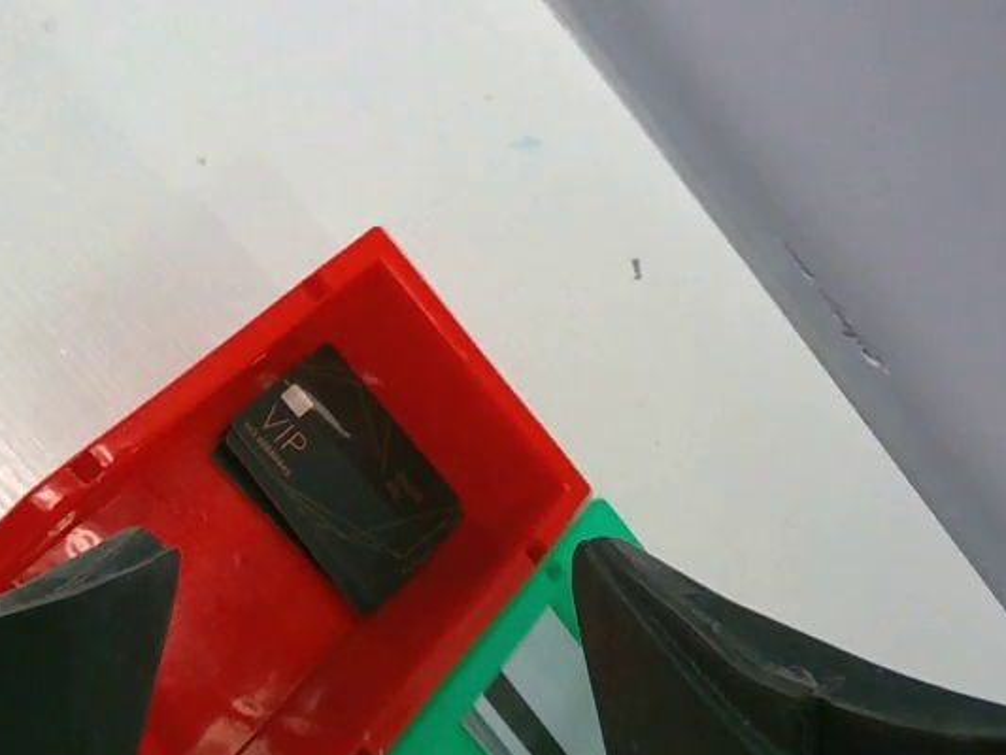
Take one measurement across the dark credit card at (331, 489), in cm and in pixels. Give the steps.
Real span: about 5.9 cm
Endpoints: (285, 529), (402, 430)
Apparent span = sqrt((402 - 285)^2 + (529 - 430)^2) = 153 px
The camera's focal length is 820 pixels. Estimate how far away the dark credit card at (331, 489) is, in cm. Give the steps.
Depth = focal length * real span / apparent span = 820 * 5.9 / 153 = 31.6 cm
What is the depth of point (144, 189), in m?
0.318
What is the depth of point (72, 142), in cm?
31.0
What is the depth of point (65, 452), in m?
0.287
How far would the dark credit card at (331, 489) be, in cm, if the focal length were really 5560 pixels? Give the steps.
Depth = focal length * real span / apparent span = 5560 * 5.9 / 153 = 214.4 cm
